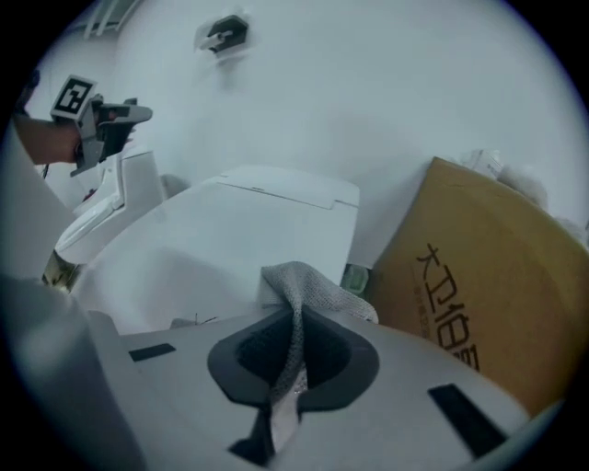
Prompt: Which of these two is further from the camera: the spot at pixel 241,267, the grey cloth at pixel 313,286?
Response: spot at pixel 241,267

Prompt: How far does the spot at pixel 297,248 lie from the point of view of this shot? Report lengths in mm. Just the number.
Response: 176

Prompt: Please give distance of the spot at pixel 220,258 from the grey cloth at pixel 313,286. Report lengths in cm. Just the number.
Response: 11.7

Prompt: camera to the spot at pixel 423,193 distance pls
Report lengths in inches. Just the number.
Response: 14.2

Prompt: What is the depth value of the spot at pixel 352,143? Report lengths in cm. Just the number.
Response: 40.1

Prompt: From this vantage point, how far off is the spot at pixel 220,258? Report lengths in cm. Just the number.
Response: 15.6

